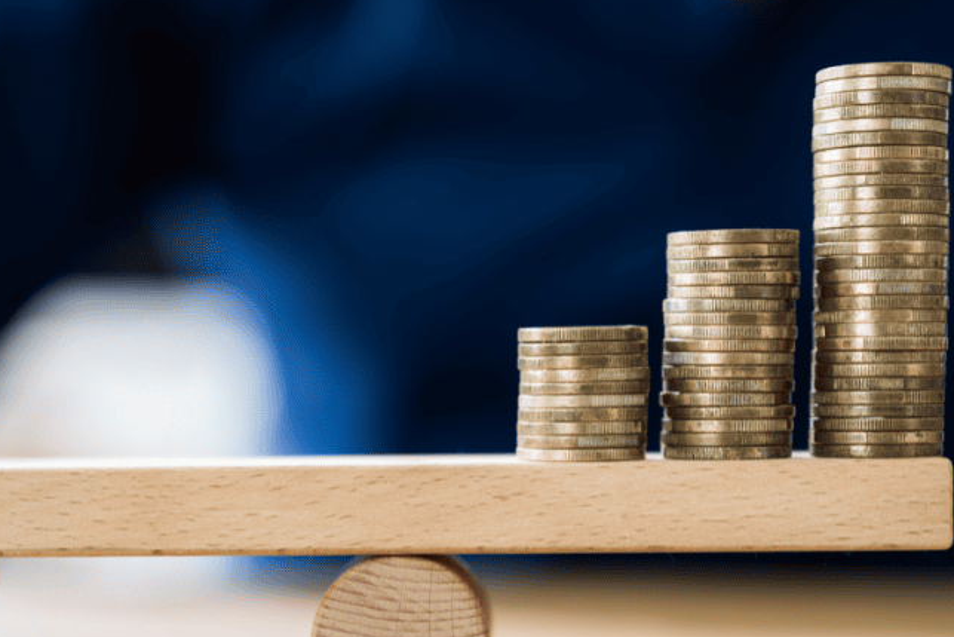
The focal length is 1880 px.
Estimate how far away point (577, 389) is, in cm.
33.8
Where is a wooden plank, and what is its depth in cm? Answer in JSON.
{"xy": [405, 510], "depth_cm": 33.2}
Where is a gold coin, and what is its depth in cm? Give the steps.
Position in the image: (883, 83)
Endpoints: (816, 83), (950, 83)
Size in the image = 950 - 816 = 134 px
True size: about 2.4 cm
Distance from the camera = focal length * true size / size in the image = 1880 * 2.4 / 134 = 33.7 cm
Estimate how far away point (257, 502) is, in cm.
33.4
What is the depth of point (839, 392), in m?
0.338
